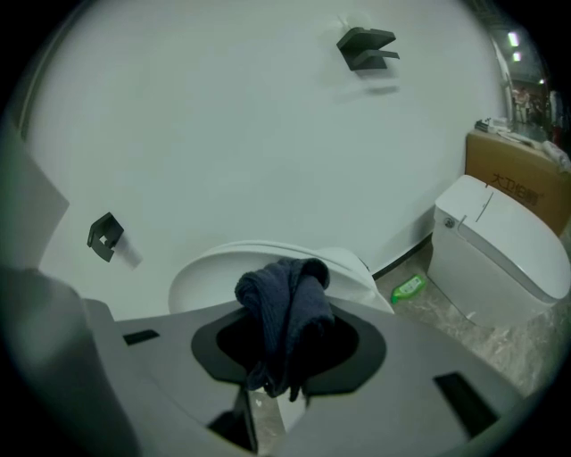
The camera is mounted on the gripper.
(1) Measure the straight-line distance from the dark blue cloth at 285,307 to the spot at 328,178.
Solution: Around 0.399 meters.
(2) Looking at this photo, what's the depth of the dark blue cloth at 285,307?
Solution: Around 0.077 meters.
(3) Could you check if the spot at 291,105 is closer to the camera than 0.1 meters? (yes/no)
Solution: No.
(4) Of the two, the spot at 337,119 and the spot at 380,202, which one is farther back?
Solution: The spot at 380,202.
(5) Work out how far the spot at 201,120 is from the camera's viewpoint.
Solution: Around 0.257 meters.
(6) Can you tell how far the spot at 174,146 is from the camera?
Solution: Around 0.272 meters.
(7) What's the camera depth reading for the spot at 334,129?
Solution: Around 0.323 meters.
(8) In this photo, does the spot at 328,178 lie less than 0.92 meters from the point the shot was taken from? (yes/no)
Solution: Yes.
